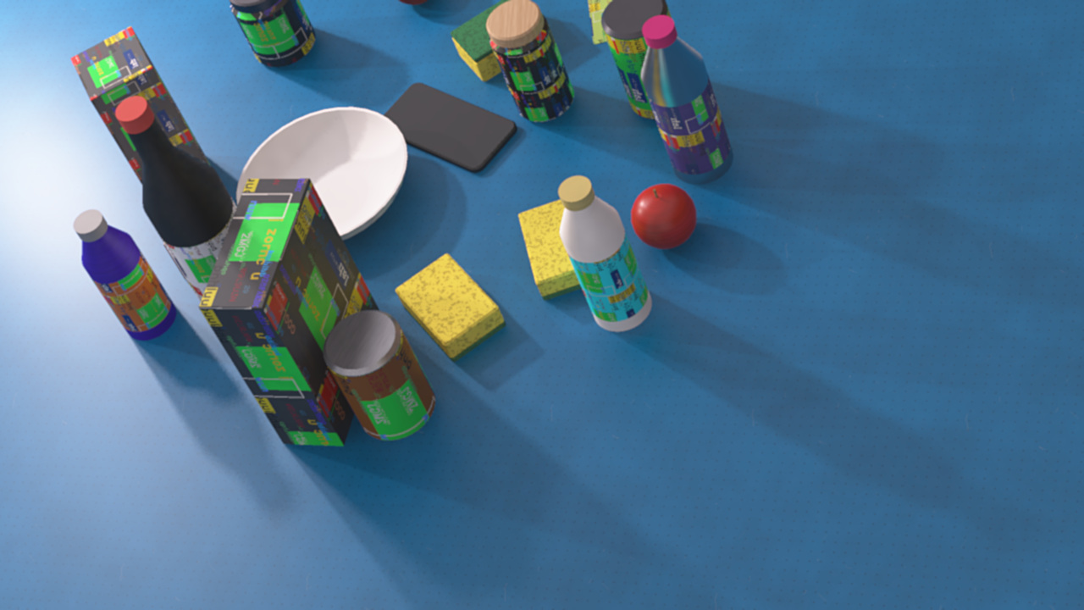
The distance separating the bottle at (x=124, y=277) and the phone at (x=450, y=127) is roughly 0.37 meters.
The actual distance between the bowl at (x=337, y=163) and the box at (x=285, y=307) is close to 0.38 meters.
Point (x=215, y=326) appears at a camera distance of 2.10 meters.
